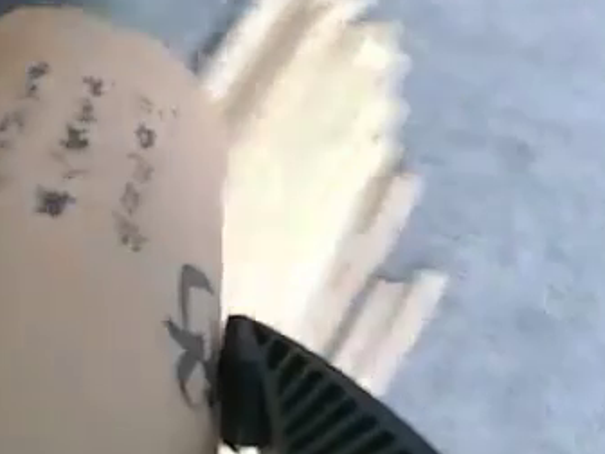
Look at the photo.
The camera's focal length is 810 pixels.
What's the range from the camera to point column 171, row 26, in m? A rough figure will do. approx. 0.19 metres
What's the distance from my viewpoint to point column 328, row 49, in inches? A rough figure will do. approx. 8 inches
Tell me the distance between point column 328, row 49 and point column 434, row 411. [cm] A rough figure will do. approx. 10 centimetres
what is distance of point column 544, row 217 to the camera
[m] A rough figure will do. approx. 0.25 metres
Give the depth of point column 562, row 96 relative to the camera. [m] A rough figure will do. approx. 0.26 metres
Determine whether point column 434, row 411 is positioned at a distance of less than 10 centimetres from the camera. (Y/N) N
